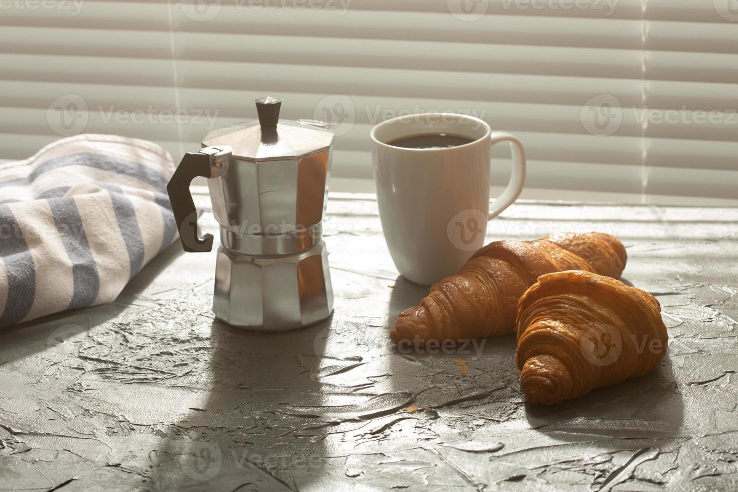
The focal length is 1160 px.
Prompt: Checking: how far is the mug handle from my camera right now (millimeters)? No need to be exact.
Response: about 800 millimetres

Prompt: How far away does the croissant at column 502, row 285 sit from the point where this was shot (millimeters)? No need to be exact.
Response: about 708 millimetres

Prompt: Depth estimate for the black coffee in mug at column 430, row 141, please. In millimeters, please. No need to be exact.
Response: about 766 millimetres

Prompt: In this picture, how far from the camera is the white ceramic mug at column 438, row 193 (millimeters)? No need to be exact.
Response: about 742 millimetres

